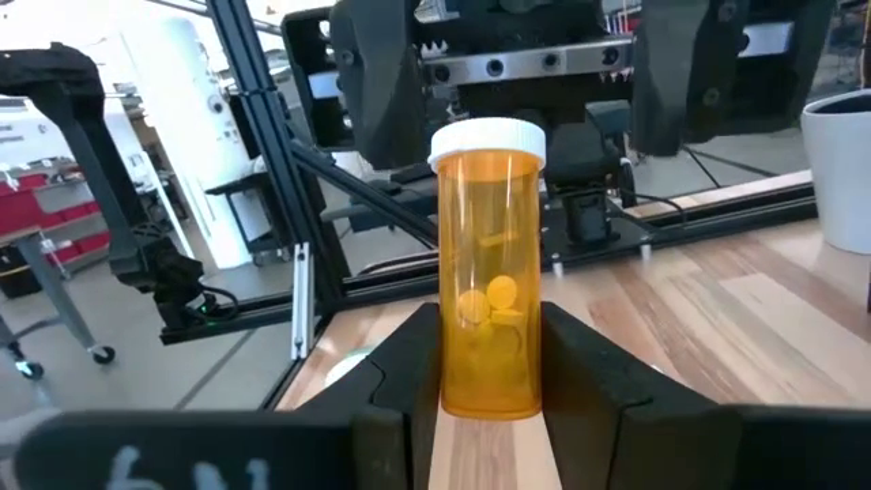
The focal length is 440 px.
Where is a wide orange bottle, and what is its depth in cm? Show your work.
Location: (487, 149)
Endpoints: (487, 119), (487, 418)
Apparent size = 418 - 119 = 299 px
True size ≈ 6.4 cm
Distance from the camera = focal length × true size / apparent size = 440 × 6.4 / 299 = 9.4 cm
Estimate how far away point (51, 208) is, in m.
3.646
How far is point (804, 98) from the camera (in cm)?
15.2
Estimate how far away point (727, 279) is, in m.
0.443
